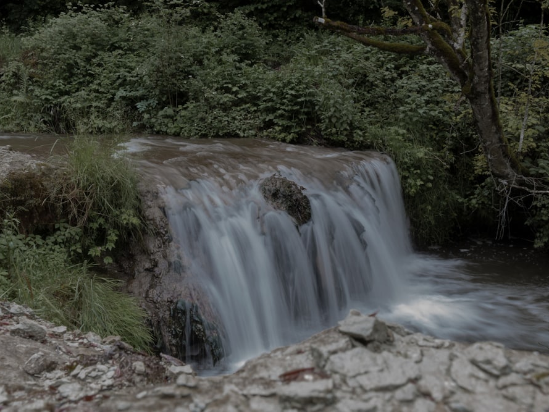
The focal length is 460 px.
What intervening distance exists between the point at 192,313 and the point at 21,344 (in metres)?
1.57

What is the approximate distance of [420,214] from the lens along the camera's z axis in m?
7.33

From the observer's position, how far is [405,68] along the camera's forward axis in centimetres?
914

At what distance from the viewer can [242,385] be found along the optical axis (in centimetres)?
207

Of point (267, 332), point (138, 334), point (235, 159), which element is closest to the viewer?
point (138, 334)

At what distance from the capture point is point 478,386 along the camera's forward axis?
193 centimetres

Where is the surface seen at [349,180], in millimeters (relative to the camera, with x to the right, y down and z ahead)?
(1072, -360, 6480)

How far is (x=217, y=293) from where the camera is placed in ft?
14.2

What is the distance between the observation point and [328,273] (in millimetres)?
5301

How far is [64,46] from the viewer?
9.93 m

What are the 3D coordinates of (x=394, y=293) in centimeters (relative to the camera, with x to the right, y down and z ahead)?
(154, 111, 583)

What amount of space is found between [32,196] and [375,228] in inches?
165

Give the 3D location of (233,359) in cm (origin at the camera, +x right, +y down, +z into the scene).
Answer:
(-37, 138, 412)

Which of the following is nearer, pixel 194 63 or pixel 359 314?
pixel 359 314

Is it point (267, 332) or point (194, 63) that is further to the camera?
point (194, 63)

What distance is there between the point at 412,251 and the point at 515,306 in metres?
1.90

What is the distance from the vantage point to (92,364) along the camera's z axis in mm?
2548

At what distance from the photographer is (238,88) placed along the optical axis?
29.8 ft

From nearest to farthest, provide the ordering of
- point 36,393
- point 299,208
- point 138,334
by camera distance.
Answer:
point 36,393
point 138,334
point 299,208

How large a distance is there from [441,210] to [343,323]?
566 centimetres

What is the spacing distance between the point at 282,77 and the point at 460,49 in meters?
3.64

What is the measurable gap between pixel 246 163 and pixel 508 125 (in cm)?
396

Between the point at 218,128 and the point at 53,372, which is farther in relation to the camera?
the point at 218,128
